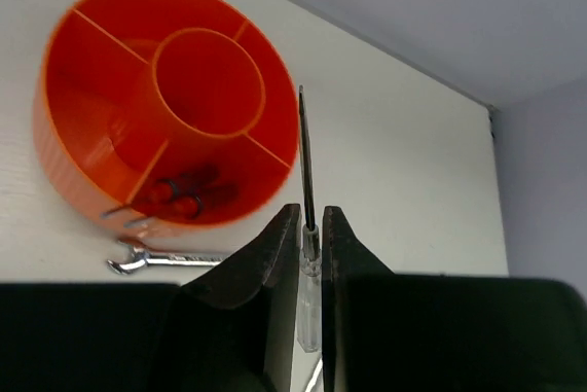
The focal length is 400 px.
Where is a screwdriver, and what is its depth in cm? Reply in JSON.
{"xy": [188, 206], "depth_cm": 22.3}
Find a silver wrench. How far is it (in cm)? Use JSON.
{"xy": [142, 257], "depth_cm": 27.3}
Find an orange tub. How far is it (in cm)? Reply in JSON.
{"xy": [119, 62], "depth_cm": 22.4}
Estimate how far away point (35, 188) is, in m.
0.247
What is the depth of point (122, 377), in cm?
3.1
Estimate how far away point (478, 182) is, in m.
0.592
